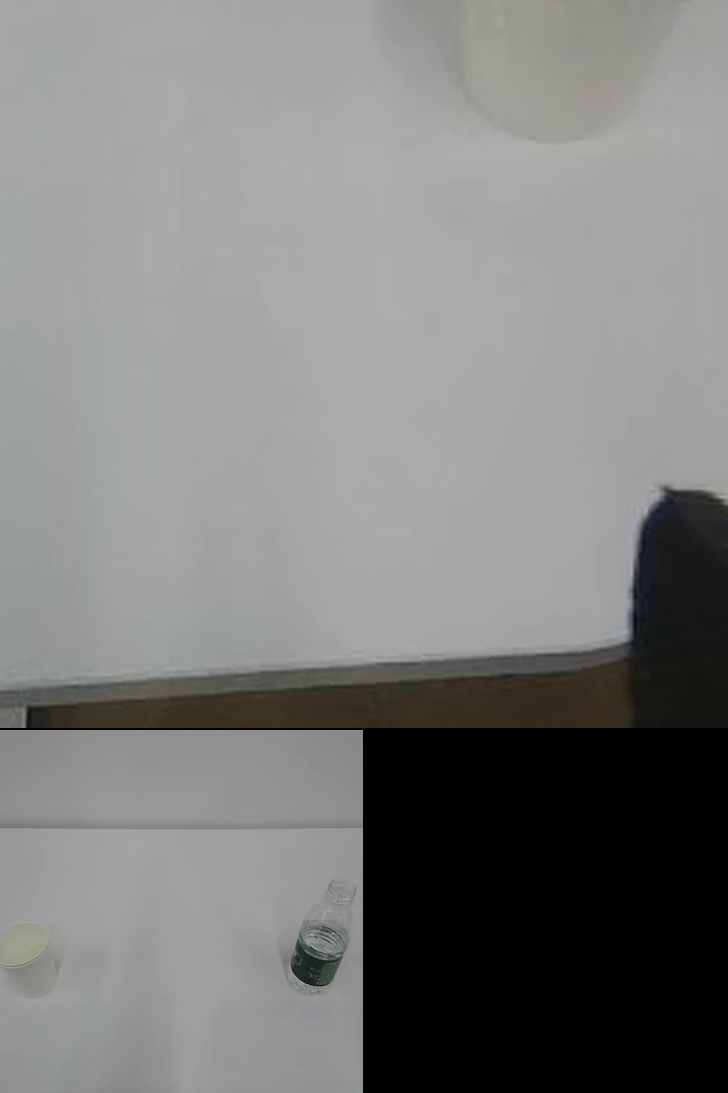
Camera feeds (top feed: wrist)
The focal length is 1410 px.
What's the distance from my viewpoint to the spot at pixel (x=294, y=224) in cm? 41.6 cm.
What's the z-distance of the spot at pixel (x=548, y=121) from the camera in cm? 42.5 cm.
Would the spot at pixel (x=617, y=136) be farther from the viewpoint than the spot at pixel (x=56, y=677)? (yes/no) Yes.
